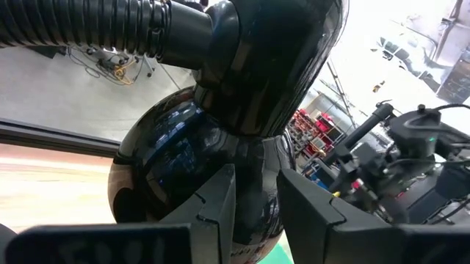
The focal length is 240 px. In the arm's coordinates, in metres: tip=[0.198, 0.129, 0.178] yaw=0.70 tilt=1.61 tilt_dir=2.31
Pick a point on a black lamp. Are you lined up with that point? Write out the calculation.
Black lamp: pixel (219, 147)
Spot straight below the gripper: (252, 182)
Error right in the image ≈ -0.020 m
Error up in the image ≈ 0.007 m
Image right, in the arm's axes = (cos(yaw), sin(yaw)) = (cos(0.70), sin(0.70)) = (0.765, 0.644)
Image up, in the arm's axes = (-sin(yaw), cos(yaw)) = (-0.644, 0.765)
Move = error right · image right + error up · image up = -0.020 · (0.765, 0.644) + 0.007 · (-0.644, 0.765) = (-0.020, -0.008) m
Target = tip + move = (0.198, 0.129) + (-0.020, -0.008) = (0.178, 0.121) m
Length of the move = √((-0.020)² + (-0.008)²) = 0.022 m
Lined up (within 0.02 m)? 0.022 ≥ 0.02, so no
